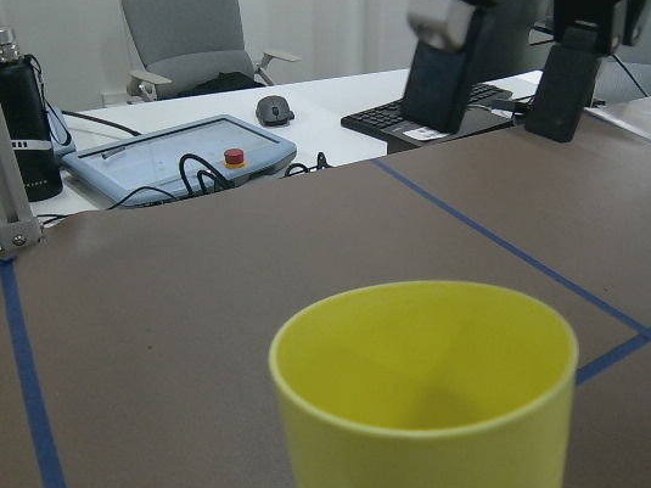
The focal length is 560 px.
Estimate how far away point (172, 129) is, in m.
0.941
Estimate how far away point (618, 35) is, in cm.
25.0
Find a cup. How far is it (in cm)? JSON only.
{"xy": [426, 392], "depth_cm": 16.6}
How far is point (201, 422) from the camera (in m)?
0.348
